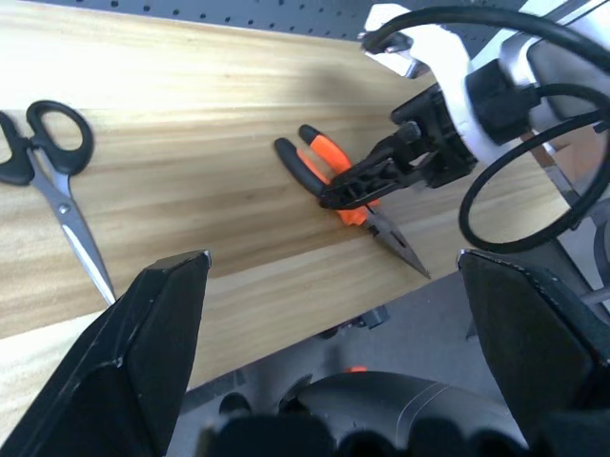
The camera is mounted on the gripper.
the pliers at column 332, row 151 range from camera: 32.1cm.
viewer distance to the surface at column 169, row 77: 29.8cm.
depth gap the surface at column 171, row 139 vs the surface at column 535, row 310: 19.9cm.
